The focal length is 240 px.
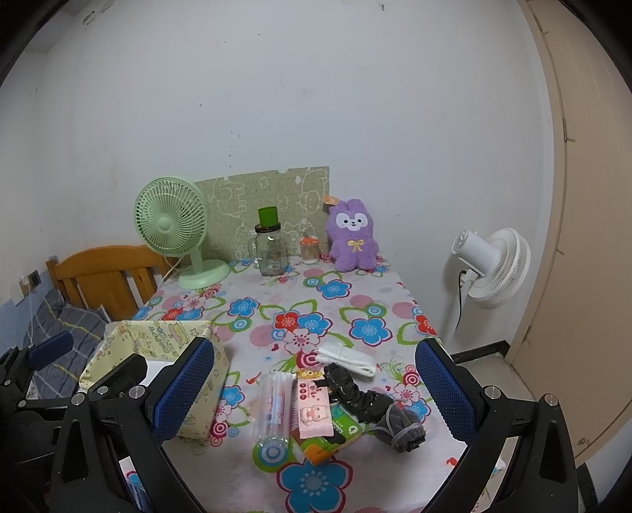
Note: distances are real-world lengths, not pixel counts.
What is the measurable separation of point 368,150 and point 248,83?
429 mm

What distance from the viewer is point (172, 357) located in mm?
352

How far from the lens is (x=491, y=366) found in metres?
1.043

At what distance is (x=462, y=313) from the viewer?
95.1 cm

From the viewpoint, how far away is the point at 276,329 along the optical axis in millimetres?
462

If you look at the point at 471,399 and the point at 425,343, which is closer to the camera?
the point at 471,399

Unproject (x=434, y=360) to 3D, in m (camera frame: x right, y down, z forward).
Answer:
(0.052, 0.039, 0.092)

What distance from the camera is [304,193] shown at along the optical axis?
0.722 metres

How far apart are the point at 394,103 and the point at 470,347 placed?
119.8 centimetres

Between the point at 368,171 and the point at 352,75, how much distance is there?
0.320m

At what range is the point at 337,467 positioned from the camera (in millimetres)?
212

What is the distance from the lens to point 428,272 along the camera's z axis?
84.9 centimetres

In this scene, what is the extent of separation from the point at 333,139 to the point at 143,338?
0.694 m

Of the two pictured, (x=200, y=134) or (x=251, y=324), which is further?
(x=200, y=134)

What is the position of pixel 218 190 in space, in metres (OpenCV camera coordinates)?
(-0.303, -0.254, 0.702)

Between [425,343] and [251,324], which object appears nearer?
[425,343]

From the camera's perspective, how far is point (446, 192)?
2.356 feet

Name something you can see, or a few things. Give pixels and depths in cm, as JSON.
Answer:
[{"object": "white floor fan", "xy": [493, 268], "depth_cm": 61.9}, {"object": "purple plush bunny", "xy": [352, 236], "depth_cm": 65.5}]
